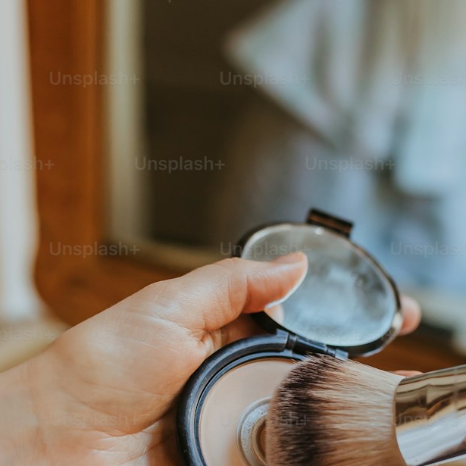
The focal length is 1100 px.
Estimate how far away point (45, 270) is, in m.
0.52
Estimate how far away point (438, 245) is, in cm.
43.8
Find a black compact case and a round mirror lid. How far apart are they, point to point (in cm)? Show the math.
Black compact case: pixel (290, 336), depth ≈ 35.8 cm
Round mirror lid: pixel (329, 286), depth ≈ 36.8 cm
Difference in the image plane ≈ 2.1 cm
Depth difference = 36.8 - 35.8 = 1.0 cm
Total distance = √(difference in the image plane² + depth difference²) = √(2.1² + 1.0²) = 2.3 cm
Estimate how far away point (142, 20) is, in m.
0.45
